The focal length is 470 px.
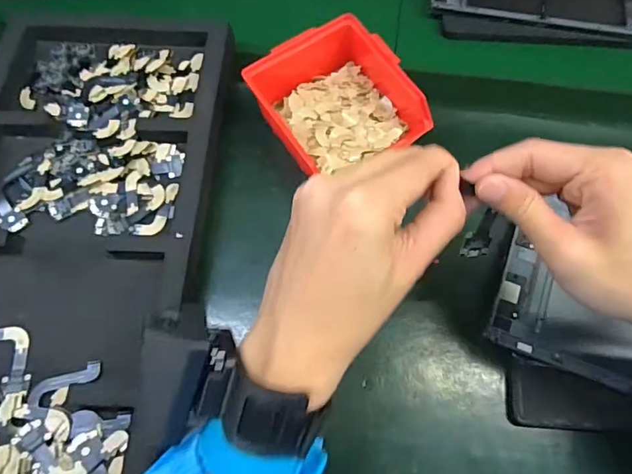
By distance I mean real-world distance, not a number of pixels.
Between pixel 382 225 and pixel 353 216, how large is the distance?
0.016 metres

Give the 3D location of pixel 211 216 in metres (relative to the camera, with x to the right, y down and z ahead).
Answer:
(-0.094, -0.021, 0.452)

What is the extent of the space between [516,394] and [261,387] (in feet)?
0.749

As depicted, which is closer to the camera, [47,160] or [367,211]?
[367,211]

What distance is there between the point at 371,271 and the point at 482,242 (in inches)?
4.41

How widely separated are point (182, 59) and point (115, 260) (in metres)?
0.218

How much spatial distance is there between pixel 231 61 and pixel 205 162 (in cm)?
12.4

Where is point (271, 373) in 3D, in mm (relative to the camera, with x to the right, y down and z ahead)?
(-20, 65, 237)

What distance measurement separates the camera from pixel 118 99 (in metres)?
0.475

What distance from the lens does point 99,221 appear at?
0.440 m

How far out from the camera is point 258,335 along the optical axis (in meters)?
0.248

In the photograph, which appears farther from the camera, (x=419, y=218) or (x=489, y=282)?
(x=489, y=282)

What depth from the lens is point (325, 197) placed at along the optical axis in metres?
0.216

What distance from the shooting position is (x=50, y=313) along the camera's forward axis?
41.7cm

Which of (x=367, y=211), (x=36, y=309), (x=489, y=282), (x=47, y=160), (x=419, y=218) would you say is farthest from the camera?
(x=47, y=160)

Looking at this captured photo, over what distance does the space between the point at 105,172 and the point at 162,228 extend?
8.3cm

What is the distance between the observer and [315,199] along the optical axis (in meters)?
0.219

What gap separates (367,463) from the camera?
376 millimetres

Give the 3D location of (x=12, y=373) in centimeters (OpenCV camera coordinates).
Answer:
(-23.0, 10.3, 40.3)

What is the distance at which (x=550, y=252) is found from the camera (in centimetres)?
23.9

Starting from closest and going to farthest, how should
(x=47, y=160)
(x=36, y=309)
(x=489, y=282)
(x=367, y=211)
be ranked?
(x=367, y=211) < (x=489, y=282) < (x=36, y=309) < (x=47, y=160)

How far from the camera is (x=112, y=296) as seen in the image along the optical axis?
16.04 inches

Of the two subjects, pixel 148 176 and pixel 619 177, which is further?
pixel 148 176
